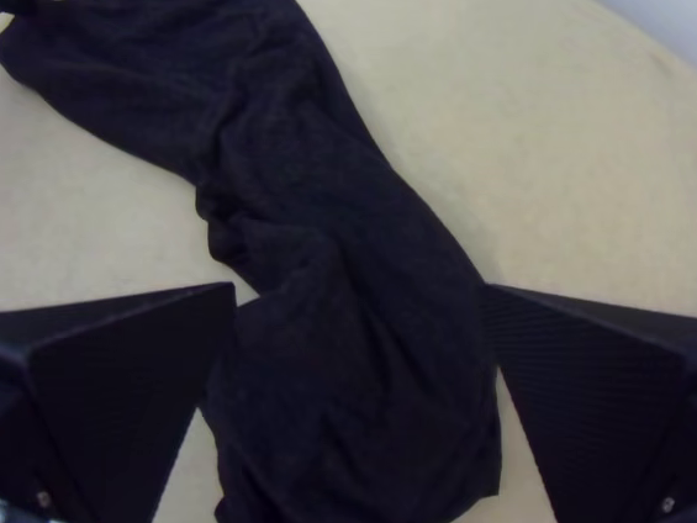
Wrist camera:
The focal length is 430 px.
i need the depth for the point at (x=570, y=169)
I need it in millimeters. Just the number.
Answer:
274
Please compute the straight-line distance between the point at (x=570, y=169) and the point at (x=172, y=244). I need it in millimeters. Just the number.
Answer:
276
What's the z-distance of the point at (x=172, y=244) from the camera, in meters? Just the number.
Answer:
0.240
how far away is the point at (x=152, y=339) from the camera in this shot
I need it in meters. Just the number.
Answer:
0.074
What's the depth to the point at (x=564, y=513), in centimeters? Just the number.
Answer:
7.1
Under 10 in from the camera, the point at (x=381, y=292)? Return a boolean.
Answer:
True
